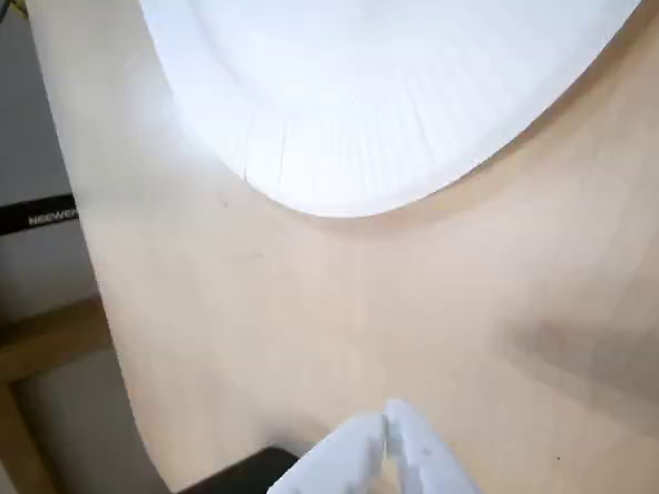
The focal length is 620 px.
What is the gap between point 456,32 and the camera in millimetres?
136

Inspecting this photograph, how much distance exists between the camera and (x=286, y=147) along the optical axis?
0.20 m

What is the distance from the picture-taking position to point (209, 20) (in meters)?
0.21

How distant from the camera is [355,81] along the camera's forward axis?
0.17 meters

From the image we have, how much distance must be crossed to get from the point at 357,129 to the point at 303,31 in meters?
0.04

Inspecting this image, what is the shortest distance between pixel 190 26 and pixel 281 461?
19.9 cm

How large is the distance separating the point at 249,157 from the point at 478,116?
0.10 metres

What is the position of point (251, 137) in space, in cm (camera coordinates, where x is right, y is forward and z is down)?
(-2.7, 20.9, -3.8)

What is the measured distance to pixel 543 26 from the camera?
0.12 metres

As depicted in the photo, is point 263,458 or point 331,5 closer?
point 331,5

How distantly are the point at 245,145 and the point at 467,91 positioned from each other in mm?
97

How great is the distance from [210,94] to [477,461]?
0.528 ft

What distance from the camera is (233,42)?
202 mm

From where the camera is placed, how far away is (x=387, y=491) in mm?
220

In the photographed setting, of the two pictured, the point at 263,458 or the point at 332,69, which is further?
the point at 263,458

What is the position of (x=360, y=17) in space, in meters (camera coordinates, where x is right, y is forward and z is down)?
(0.008, 0.158, -0.063)

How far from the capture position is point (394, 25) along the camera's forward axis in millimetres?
150

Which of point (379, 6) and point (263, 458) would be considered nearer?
point (379, 6)

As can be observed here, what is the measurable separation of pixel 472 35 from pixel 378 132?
0.04 meters

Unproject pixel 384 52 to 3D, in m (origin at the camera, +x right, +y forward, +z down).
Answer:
(0.014, 0.155, -0.051)

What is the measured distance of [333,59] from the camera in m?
0.17
